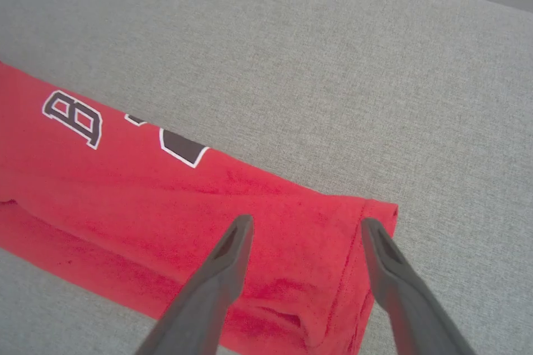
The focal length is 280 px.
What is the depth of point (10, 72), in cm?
23.9
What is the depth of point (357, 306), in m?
0.166
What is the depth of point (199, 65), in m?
0.242
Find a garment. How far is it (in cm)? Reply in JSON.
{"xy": [118, 198], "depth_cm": 19.5}
